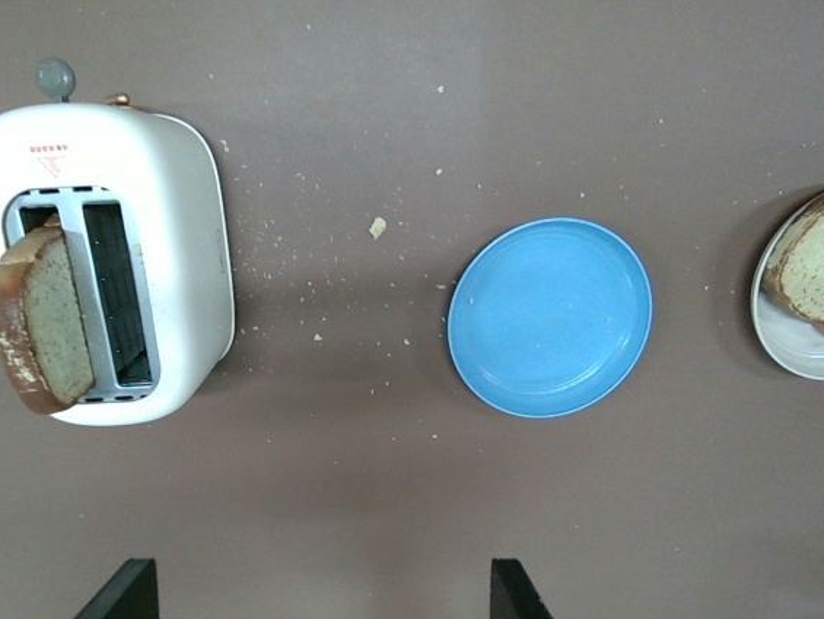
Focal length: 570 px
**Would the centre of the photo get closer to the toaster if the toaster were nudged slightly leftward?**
no

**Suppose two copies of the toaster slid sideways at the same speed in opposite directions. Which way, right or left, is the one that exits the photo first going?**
left

